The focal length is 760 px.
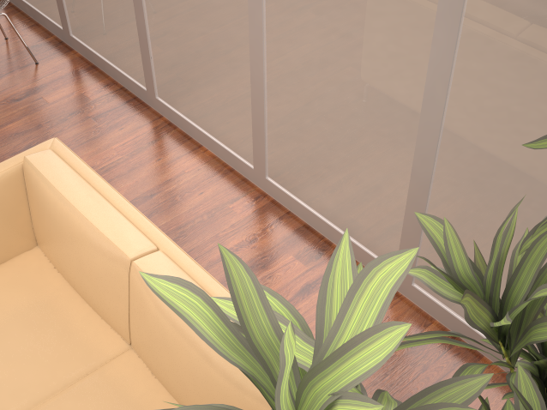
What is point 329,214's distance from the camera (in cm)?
378

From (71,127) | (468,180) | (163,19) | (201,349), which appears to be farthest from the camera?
(71,127)

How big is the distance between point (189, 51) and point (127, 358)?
1858mm

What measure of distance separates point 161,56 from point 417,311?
2.05 meters

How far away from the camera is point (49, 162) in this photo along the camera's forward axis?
3.09 m

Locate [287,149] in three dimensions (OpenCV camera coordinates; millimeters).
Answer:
(69, -275, 3800)

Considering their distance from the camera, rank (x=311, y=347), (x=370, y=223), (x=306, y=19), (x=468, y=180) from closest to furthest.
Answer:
1. (x=311, y=347)
2. (x=468, y=180)
3. (x=306, y=19)
4. (x=370, y=223)

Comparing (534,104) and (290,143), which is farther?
(290,143)

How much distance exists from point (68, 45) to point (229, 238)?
229cm

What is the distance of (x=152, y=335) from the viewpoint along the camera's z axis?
2.67 meters

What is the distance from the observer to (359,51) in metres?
3.07

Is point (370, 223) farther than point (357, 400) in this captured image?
Yes

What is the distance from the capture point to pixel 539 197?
2.71 m

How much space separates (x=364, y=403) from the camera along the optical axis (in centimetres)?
91

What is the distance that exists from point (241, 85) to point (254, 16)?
45 centimetres

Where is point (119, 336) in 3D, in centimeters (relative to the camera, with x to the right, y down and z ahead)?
(-61, 52, 297)

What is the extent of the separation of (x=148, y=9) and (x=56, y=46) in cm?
141

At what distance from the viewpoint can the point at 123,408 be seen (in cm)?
271

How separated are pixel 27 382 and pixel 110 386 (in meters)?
0.31

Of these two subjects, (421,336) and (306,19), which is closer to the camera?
(421,336)

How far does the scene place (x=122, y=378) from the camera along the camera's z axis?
111 inches

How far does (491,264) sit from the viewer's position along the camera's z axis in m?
1.85

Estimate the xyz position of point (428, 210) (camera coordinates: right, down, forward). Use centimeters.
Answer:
(64, 2, 320)
